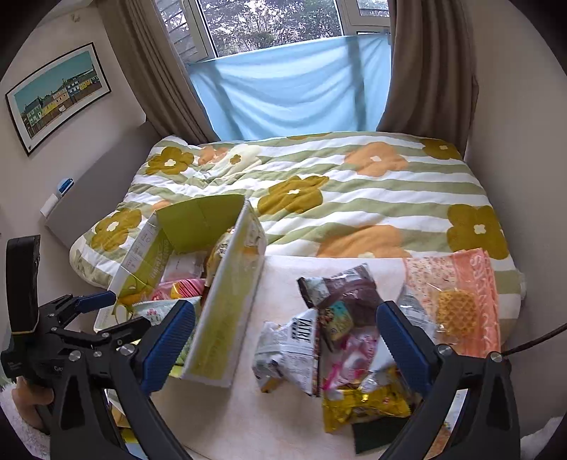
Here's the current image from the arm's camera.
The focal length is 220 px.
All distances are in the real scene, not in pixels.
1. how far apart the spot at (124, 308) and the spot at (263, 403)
12.1 inches.
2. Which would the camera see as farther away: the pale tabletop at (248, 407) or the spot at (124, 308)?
The spot at (124, 308).
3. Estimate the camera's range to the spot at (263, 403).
10.1 inches.
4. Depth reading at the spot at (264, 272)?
16.1 inches.
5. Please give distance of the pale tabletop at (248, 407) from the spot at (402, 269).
13.6 inches.
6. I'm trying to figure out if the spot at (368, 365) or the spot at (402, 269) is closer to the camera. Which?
The spot at (368, 365).
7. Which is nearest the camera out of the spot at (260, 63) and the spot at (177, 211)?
The spot at (177, 211).
